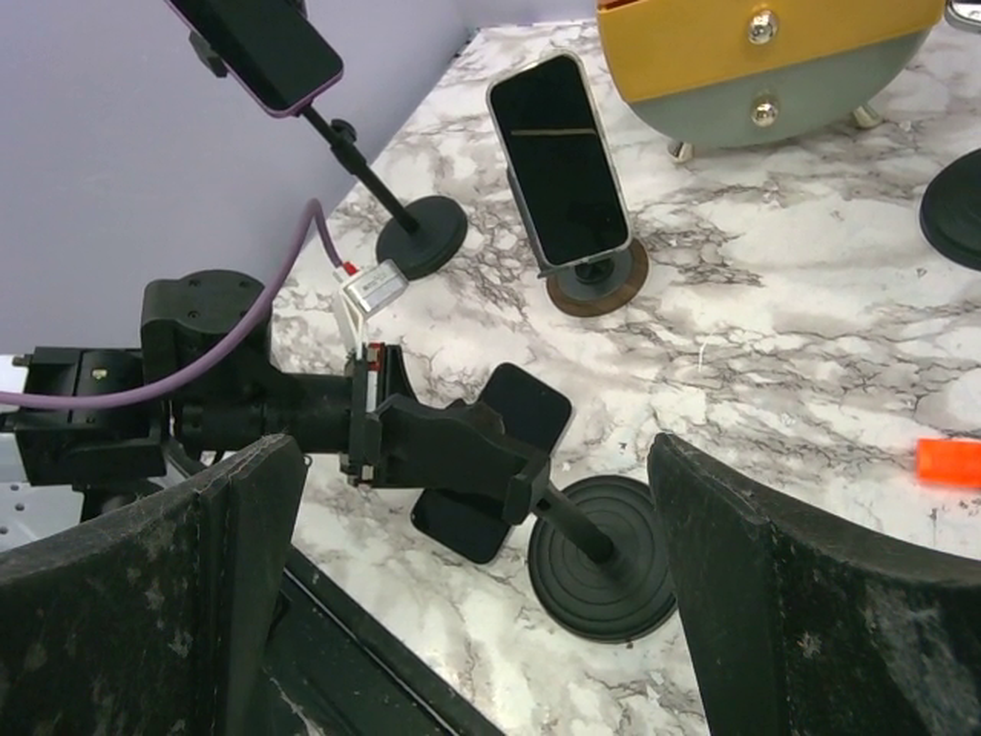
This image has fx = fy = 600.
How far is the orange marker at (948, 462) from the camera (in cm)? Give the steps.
Actual size ~ 2.5 cm
Opposite edges: (948, 483), (950, 440)
Apparent size = sqrt((950 - 948)**2 + (483 - 440)**2) = 43 px
Depth = focal length * actual size / apparent size = 600 * 2.5 / 43 = 34.9 cm
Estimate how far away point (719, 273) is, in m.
0.49
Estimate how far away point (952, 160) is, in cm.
45.6
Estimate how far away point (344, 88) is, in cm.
80.8
